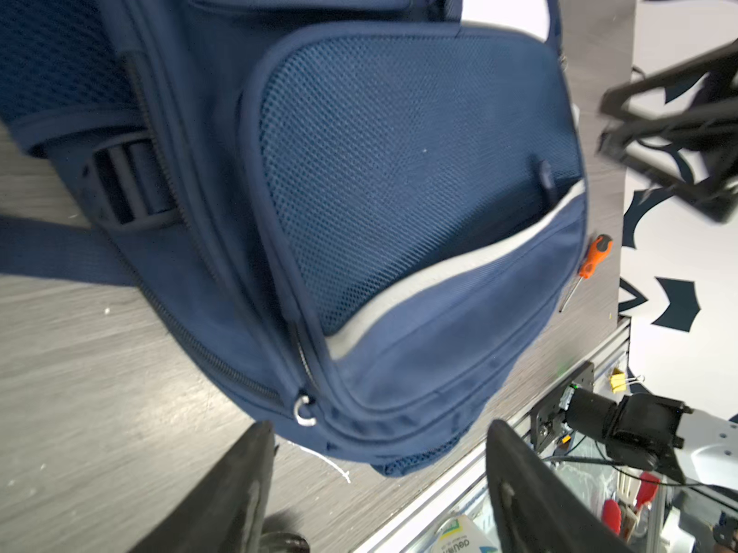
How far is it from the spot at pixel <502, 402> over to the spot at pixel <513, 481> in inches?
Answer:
About 14.8 in.
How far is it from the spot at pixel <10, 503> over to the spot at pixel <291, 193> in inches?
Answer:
About 7.8 in.
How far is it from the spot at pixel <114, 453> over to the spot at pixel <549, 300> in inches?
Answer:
About 11.0 in.
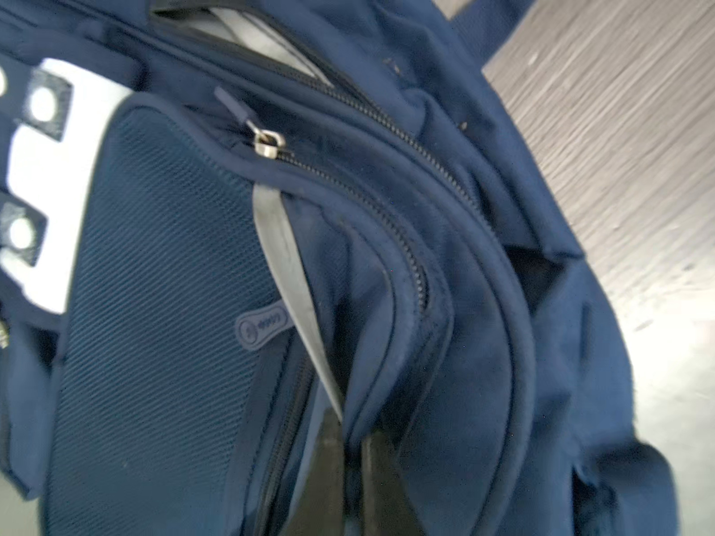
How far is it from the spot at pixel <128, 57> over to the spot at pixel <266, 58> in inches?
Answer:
About 2.6 in.
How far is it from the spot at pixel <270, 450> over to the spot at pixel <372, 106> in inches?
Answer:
About 5.0 in.
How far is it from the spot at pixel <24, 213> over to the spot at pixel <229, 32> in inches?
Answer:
About 5.3 in.
